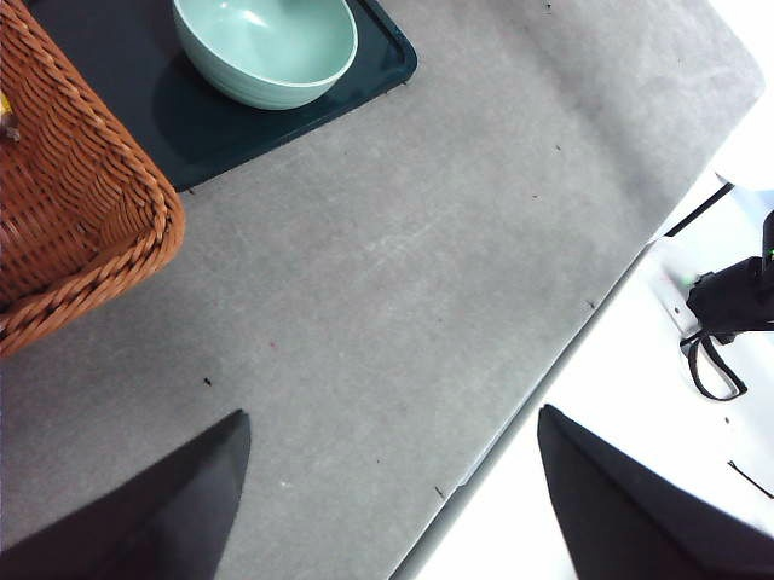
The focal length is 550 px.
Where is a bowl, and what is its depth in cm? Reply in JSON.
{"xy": [270, 53], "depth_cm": 41.5}
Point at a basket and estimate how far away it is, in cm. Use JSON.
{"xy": [92, 218], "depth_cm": 29.7}
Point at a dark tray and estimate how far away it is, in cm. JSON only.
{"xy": [197, 133], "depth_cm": 36.3}
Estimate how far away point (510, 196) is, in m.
0.48
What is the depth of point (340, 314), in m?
0.36
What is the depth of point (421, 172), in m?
0.44
